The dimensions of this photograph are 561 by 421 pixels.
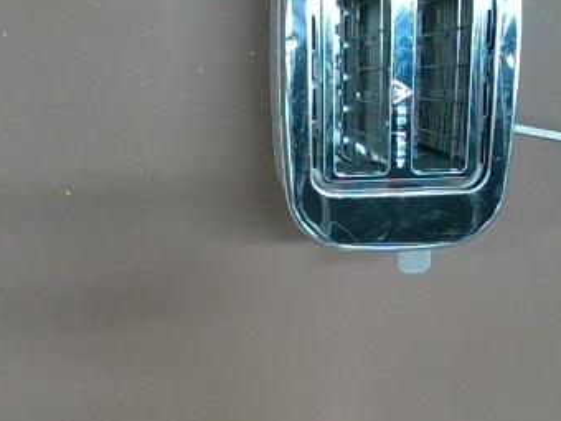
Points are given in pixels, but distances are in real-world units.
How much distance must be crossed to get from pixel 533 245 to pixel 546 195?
0.049 m

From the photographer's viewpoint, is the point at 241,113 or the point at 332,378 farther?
the point at 332,378

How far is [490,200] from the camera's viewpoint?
441 millimetres

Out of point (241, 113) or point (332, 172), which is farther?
point (241, 113)

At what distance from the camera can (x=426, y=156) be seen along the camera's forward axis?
522 mm

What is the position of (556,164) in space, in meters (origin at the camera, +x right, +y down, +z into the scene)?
(0.260, -0.043, 0.623)

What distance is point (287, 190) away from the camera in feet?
1.428

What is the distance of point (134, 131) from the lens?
0.592 metres

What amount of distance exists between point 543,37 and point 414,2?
243 mm

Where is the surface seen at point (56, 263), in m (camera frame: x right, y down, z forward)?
(-0.219, 0.052, 0.611)

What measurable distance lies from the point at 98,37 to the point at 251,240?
23.5cm

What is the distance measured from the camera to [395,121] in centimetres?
42.5

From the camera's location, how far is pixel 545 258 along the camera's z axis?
0.641 meters

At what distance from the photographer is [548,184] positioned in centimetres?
62.6

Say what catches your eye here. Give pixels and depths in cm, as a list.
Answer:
- toaster [398,53]: 41.6 cm

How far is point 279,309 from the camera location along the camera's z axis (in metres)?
0.634

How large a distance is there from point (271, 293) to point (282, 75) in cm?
27.1

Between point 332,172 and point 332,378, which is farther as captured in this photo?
point 332,378
